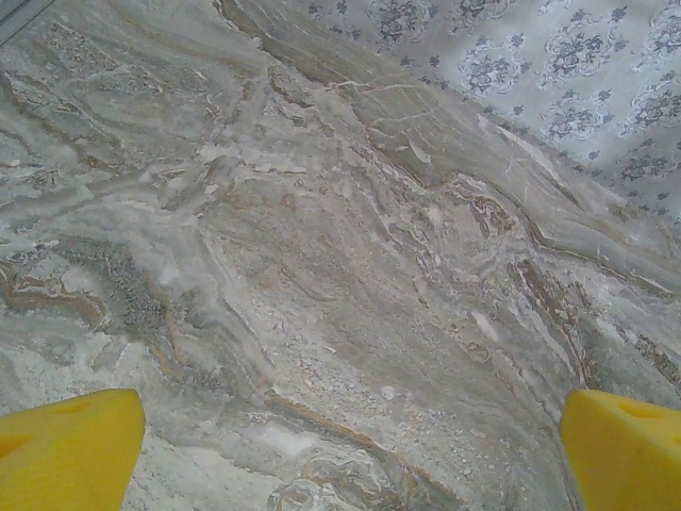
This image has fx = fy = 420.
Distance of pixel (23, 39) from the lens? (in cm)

31.2

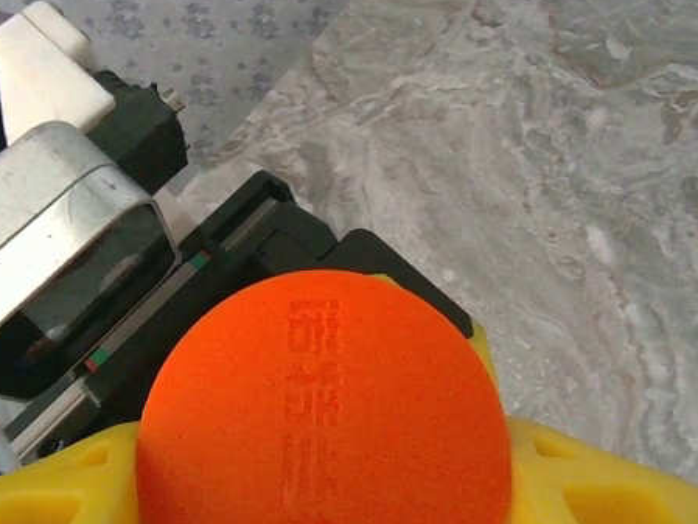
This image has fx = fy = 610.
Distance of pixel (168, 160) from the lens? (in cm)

11.9

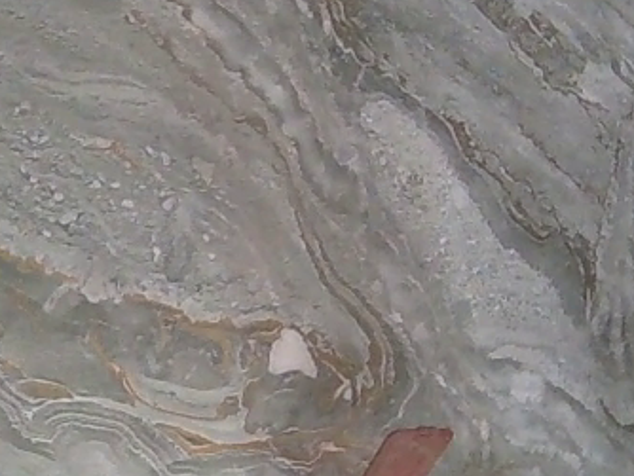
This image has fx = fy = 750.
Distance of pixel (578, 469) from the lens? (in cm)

36.4

